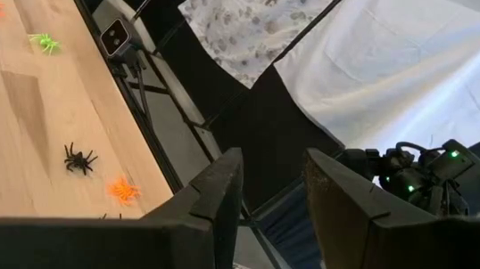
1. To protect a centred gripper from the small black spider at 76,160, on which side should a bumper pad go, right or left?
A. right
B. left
B
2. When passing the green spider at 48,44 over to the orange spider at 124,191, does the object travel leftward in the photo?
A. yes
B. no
B
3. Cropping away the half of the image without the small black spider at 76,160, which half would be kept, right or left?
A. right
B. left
B
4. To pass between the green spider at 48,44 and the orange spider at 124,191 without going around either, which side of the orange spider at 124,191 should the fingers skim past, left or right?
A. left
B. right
A
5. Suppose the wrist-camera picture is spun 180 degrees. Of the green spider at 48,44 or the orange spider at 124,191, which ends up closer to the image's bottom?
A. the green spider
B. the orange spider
A
